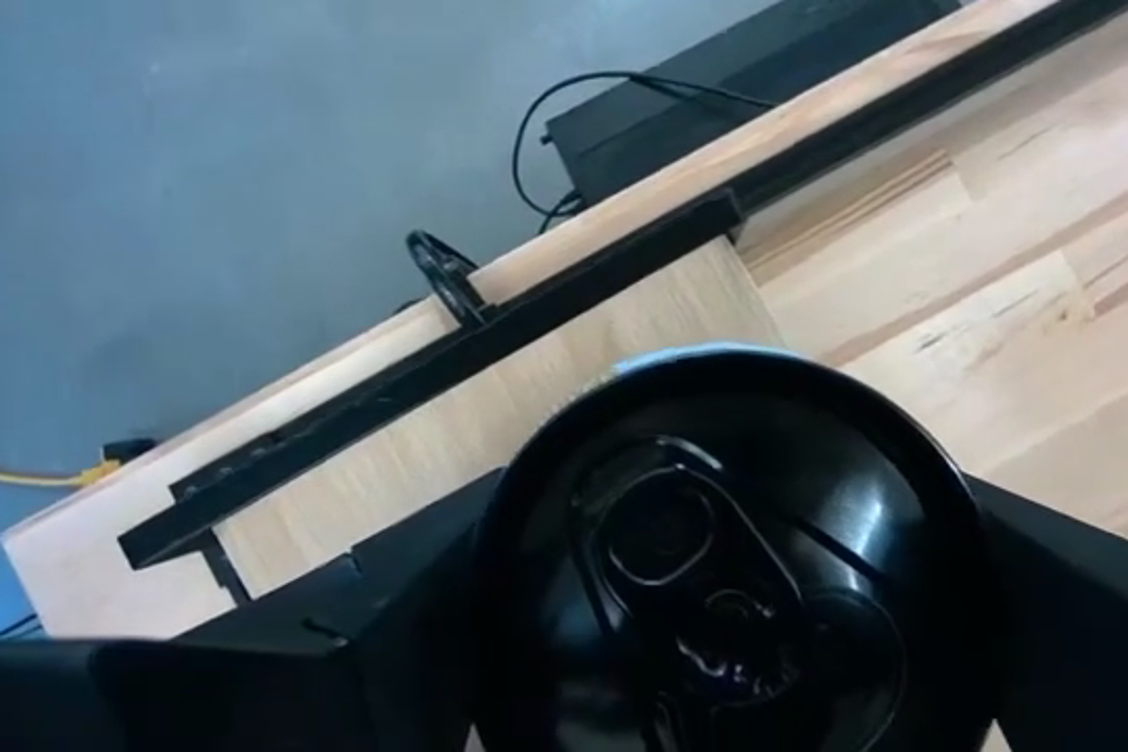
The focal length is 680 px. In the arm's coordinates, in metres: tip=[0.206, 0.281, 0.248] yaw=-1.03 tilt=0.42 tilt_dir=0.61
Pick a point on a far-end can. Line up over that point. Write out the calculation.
Far-end can: at (727, 548)
Going straight down, the gripper lands at: (726, 499)
Offset right in the picture: about -0.001 m
Offset up in the picture: about -0.004 m
Picture right, in the arm's axes = (cos(yaw), sin(yaw)) = (cos(-1.03), sin(-1.03)) = (0.515, -0.857)
Picture up, in the arm's axes = (-sin(yaw), cos(yaw)) = (0.857, 0.515)
Move = offset right * picture right + offset up * picture up = -0.001 * (0.515, -0.857) + (-0.004) * (0.857, 0.515) = (-0.004, -0.001) m
Target = tip + move = (0.206, 0.281) + (-0.004, -0.001) = (0.202, 0.280) m
Distance to move = sqrt((-0.004)^2 + (-0.001)^2) = 0.004 m
Already lined up (within 0.02 m)? 0.004 < 0.02, so yes
